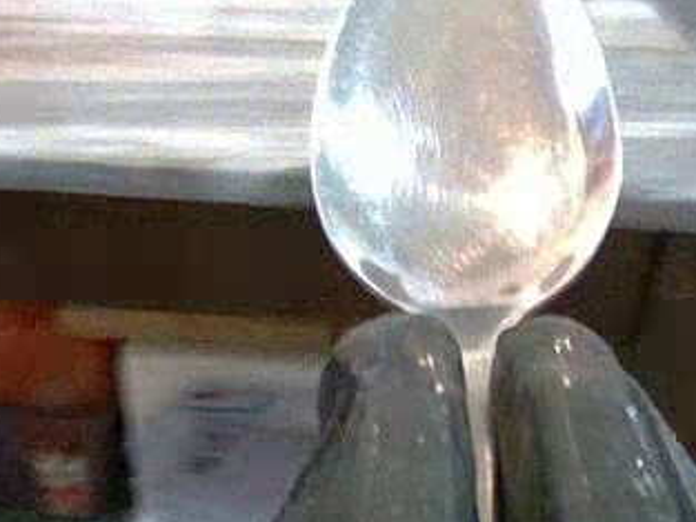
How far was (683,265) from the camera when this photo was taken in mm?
396

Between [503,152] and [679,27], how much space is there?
56.6cm

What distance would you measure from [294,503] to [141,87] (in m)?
0.406

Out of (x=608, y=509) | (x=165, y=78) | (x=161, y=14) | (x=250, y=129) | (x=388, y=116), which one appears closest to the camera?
(x=608, y=509)

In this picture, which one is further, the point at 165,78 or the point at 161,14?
the point at 161,14

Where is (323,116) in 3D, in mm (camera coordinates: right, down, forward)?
(-3, -20, 128)

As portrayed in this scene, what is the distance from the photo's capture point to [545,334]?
89 millimetres

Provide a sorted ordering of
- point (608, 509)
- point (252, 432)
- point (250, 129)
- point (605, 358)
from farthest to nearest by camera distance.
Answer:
point (252, 432) → point (250, 129) → point (605, 358) → point (608, 509)

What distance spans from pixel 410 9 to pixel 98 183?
27.8 cm

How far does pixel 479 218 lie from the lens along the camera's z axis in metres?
0.120

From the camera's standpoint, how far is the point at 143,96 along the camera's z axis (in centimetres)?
44.1

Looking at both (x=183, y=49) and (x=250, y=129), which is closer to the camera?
(x=250, y=129)

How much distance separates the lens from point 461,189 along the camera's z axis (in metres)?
0.120

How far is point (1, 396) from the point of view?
1053 millimetres

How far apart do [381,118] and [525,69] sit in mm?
21

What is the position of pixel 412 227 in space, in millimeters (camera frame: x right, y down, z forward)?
(9, -4, 122)

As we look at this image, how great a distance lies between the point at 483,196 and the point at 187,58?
16.02 inches

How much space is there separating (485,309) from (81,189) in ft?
0.971

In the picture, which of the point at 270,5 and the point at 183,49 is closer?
the point at 183,49

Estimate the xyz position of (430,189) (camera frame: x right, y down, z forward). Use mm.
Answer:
(11, -9, 122)

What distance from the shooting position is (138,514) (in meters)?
0.843

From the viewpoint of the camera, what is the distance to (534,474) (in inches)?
2.75

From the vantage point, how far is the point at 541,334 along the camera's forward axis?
8.9 cm
